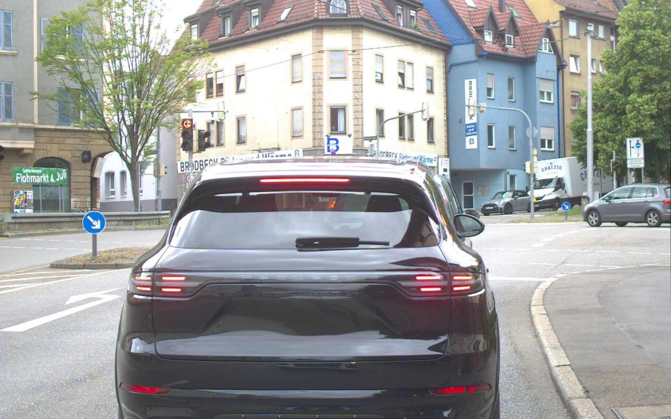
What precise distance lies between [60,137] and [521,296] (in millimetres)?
43729

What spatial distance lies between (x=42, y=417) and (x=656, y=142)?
58477mm

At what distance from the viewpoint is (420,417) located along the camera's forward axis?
18.0 ft

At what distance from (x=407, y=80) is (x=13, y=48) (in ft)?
87.7

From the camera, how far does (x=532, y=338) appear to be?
11.4m

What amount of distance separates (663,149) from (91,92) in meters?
30.9

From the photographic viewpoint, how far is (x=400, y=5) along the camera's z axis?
73368 millimetres

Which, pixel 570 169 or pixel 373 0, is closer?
pixel 373 0

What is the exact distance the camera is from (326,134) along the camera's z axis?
6889cm

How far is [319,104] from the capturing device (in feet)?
228

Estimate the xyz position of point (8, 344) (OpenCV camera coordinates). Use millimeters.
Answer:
(-3045, 1295, 11242)

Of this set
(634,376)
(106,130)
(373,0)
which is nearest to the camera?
(634,376)

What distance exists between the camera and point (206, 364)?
5552 millimetres

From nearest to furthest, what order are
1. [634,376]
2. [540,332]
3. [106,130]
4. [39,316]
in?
1. [634,376]
2. [540,332]
3. [39,316]
4. [106,130]

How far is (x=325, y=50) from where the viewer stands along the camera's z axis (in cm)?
6901

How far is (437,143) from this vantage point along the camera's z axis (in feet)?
250

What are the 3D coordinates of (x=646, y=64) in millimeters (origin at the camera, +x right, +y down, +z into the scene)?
(16794, -7493, 64286)

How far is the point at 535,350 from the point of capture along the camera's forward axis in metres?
10.6

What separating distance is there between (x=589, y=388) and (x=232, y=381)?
12.1 ft

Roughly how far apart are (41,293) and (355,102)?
53.6 metres

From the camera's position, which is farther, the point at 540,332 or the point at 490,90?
the point at 490,90

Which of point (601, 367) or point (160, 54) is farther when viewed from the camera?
point (160, 54)

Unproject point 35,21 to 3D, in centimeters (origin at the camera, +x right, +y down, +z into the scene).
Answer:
(-1363, -836, 5485)
